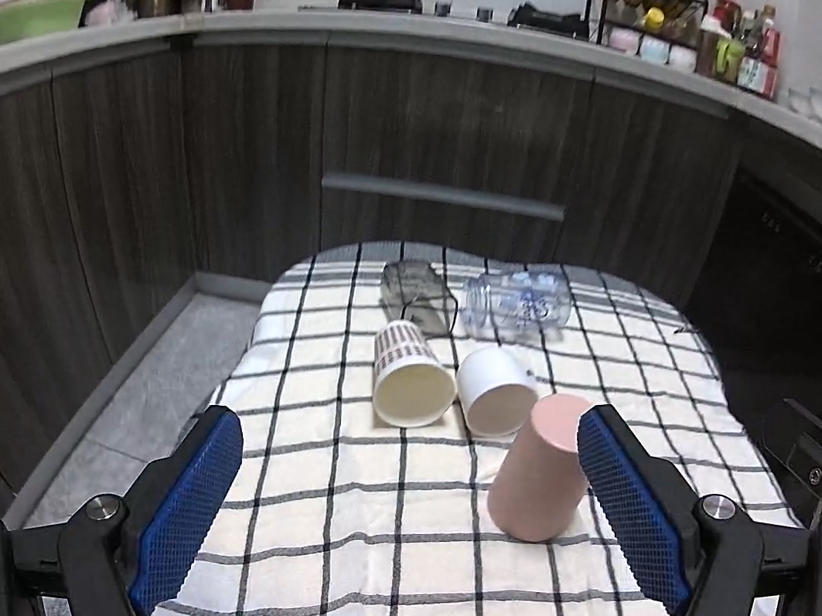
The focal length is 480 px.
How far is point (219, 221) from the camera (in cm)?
122.7
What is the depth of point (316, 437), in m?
0.403
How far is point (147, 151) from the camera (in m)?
0.961
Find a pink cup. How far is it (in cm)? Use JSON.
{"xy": [537, 488], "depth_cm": 30.4}
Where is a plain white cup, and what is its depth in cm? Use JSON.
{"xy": [499, 394], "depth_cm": 40.1}
